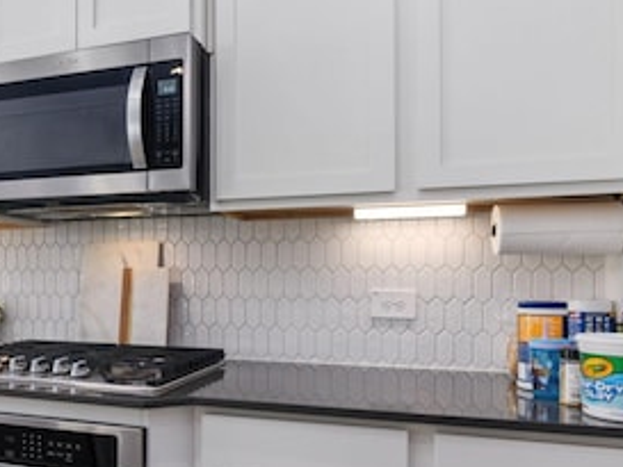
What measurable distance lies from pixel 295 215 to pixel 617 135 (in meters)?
0.87

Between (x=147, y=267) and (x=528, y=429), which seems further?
(x=147, y=267)

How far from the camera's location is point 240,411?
141cm

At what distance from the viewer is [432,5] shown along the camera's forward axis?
1.70 m

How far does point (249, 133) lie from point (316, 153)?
0.21m

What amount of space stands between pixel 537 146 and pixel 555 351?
506 millimetres

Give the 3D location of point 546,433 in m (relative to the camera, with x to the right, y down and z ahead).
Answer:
(0.46, 0.41, 1.28)

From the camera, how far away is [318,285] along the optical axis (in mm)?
2031

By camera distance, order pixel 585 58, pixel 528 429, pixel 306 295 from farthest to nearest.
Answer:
pixel 306 295 > pixel 585 58 > pixel 528 429

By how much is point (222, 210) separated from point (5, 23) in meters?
0.97

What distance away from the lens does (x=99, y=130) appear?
1.75m

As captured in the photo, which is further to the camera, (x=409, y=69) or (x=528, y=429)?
(x=409, y=69)

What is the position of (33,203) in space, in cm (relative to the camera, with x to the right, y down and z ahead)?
(-92, -10, 186)

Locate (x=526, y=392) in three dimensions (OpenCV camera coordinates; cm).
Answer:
(51, 40, 157)

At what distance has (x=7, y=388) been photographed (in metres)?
1.44

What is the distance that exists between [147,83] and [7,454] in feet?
3.61

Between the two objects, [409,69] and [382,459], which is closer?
[382,459]

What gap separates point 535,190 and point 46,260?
174 centimetres

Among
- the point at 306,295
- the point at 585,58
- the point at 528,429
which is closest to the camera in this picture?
the point at 528,429

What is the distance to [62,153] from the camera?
1777 millimetres

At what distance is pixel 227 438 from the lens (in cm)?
142

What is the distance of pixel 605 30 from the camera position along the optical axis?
1629 mm

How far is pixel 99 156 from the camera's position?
1.75m
